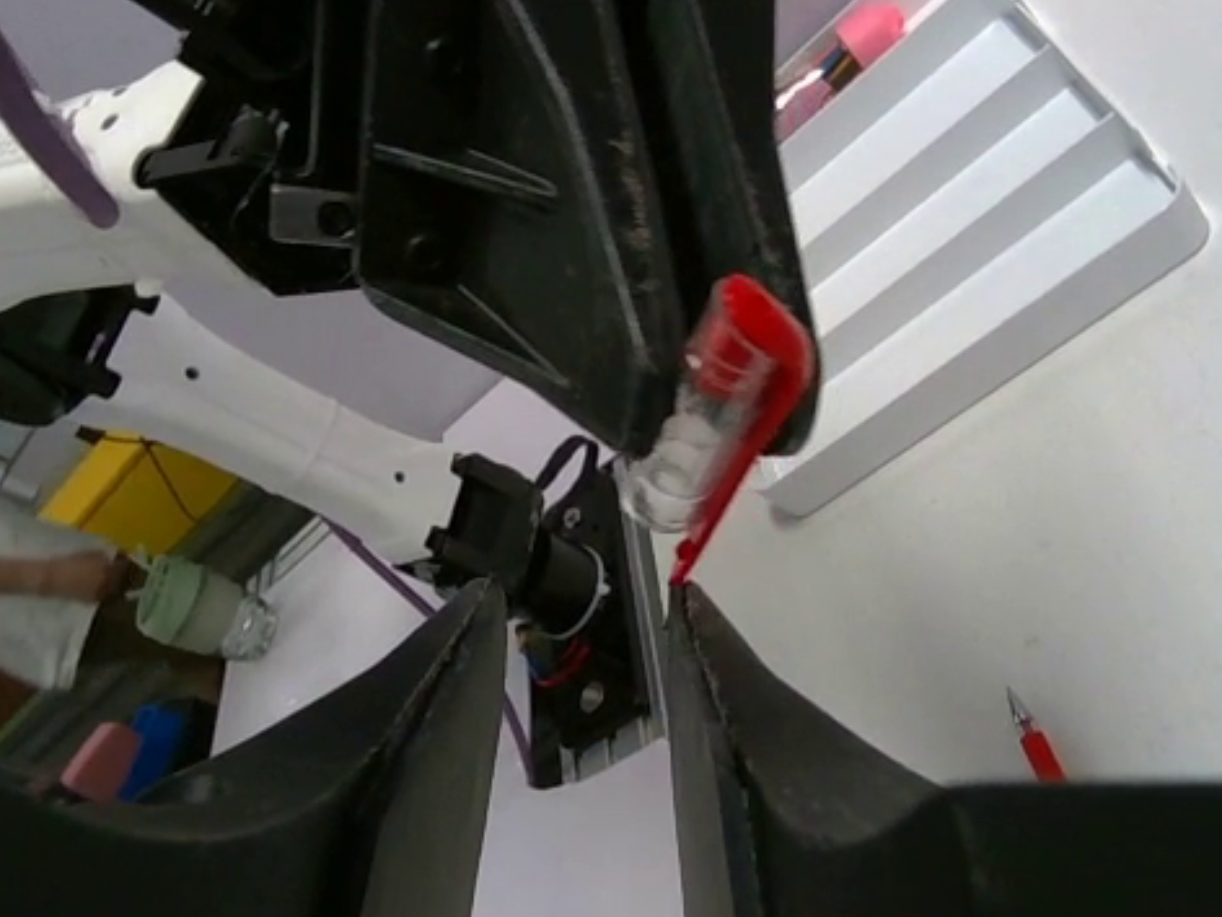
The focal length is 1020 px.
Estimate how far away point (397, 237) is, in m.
0.162
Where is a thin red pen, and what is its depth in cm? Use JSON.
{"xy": [1039, 755], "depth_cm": 42.6}
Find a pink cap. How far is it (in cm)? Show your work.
Pixel: (873, 29)
Edges: (846, 49), (900, 8)
Apparent size = √((900 − 846)² + (49 − 8)²) = 68 px
Real size ≈ 4.6 cm
Depth = focal length × real size / apparent size = 1020 × 4.6 / 68 = 69.0 cm
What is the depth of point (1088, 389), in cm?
49.1
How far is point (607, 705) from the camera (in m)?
0.625
